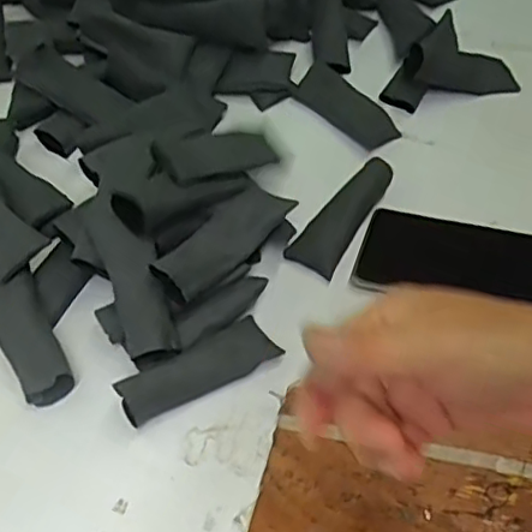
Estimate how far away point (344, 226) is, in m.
0.51
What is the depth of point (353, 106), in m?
0.58
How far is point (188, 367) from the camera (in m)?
0.44
